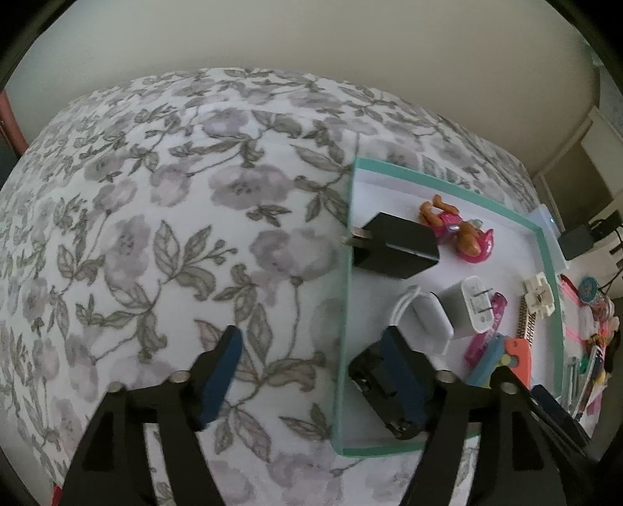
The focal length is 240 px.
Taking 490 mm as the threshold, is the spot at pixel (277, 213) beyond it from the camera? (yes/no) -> no
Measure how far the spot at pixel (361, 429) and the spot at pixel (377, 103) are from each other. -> 404 mm
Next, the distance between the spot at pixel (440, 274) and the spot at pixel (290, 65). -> 421 mm
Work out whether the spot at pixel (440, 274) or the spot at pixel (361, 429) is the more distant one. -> the spot at pixel (440, 274)
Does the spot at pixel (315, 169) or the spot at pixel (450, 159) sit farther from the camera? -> the spot at pixel (450, 159)
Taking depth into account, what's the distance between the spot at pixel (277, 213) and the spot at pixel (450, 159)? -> 255 mm
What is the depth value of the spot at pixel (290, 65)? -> 317 mm
